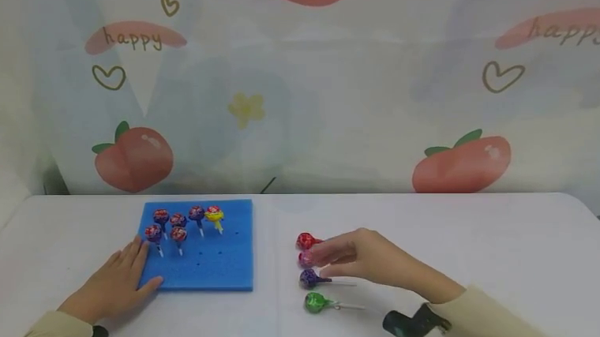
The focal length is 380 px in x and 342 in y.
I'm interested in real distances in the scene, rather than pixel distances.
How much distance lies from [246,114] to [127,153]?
250 mm

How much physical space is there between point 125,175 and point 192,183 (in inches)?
5.40

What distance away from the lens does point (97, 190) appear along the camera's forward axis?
0.71m

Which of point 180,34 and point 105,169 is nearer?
point 180,34

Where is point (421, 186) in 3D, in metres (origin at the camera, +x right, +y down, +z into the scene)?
(0.216, 0.038, 0.751)

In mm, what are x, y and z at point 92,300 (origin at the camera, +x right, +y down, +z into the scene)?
(-256, 184, 430)

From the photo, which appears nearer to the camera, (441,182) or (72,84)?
(72,84)

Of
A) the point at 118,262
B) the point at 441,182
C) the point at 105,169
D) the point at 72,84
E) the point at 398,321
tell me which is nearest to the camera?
the point at 398,321

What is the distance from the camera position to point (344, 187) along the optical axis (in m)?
0.75

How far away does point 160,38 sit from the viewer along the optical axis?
0.57 meters

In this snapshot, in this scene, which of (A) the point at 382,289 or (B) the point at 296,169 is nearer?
(A) the point at 382,289

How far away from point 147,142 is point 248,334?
0.43m

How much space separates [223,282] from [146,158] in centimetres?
32.8

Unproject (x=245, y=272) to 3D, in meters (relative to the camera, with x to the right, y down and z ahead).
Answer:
(-0.080, 0.170, 0.551)

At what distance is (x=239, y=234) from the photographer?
1.978 feet

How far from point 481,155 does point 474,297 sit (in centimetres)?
38.7

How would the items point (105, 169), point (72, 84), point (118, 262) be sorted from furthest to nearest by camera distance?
point (105, 169) > point (72, 84) > point (118, 262)

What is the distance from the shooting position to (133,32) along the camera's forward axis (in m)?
0.56

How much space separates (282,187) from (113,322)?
0.44 meters

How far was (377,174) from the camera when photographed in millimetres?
721

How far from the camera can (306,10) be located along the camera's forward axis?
1.779 feet

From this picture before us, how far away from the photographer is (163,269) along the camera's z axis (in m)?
0.53

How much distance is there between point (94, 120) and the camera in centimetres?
62.3
